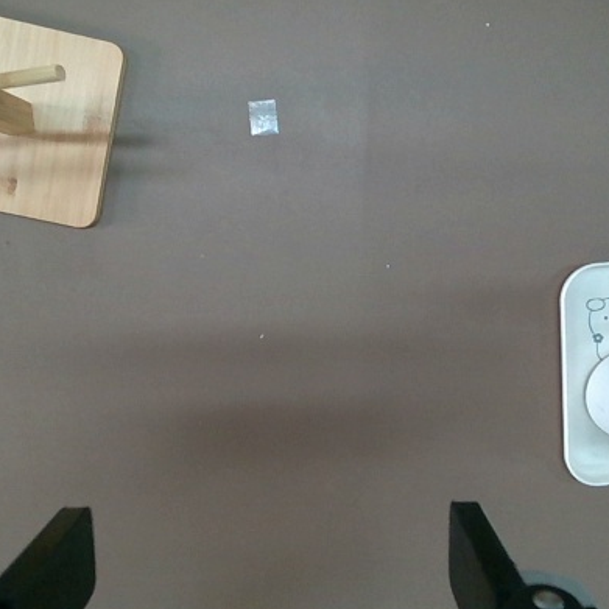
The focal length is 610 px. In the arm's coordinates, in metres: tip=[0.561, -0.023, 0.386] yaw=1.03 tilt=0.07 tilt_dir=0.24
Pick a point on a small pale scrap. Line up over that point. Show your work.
Small pale scrap: at (264, 117)
Where the gripper would land: (280, 299)
Error right in the picture ≈ -0.010 m
Error up in the picture ≈ 0.162 m
Picture right, in the arm's axes = (cos(yaw), sin(yaw)) = (cos(1.03), sin(1.03)) = (0.515, 0.857)
Picture up, in the arm's axes = (-sin(yaw), cos(yaw)) = (-0.857, 0.515)
Move = error right × picture right + error up × picture up = -0.010 × (0.515, 0.857) + 0.162 × (-0.857, 0.515) = (-0.144, 0.075) m
New position = tip + move = (0.561, -0.023) + (-0.144, 0.075) = (0.417, 0.052) m
Distance to move = √((-0.144)² + 0.075²) = 0.162 m
Lined up to begin with (within 0.02 m)? 0.162 ≥ 0.02, so no
